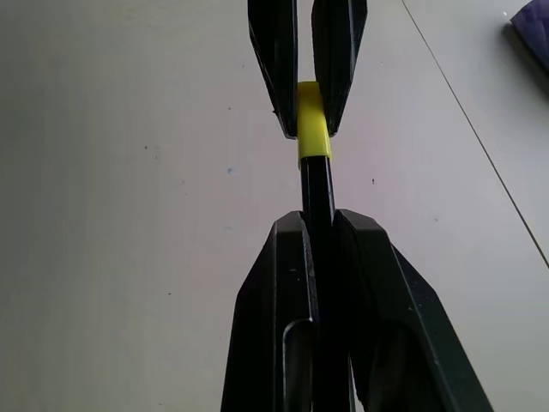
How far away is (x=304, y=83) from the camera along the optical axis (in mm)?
111

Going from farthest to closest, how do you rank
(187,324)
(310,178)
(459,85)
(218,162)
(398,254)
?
(459,85) > (218,162) > (187,324) > (310,178) > (398,254)

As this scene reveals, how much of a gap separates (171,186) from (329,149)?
0.421 ft

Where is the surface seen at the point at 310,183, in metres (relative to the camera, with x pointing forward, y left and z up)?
(0.101, -0.012, 0.007)

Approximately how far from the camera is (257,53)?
106mm

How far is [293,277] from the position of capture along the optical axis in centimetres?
6.5

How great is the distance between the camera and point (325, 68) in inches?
4.19

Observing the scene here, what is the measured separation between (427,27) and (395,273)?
0.36 metres

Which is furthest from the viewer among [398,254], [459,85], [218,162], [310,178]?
[459,85]

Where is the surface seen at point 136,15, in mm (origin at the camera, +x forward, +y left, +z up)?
(272, 108, 154)

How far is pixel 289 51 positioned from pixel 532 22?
369 mm

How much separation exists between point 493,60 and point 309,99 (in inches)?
12.80

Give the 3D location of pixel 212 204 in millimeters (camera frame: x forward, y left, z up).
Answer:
(206, 35, 1)

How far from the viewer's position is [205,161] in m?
0.22

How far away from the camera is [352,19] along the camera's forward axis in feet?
0.35

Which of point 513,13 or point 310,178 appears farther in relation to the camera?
point 513,13

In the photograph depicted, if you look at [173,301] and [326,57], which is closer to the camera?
[326,57]

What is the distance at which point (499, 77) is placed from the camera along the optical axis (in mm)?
320

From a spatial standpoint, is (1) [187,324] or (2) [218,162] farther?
(2) [218,162]

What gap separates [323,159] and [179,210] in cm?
12.1

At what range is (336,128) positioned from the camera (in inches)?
4.29

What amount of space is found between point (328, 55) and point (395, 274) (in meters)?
0.07

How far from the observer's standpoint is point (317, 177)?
10.2cm
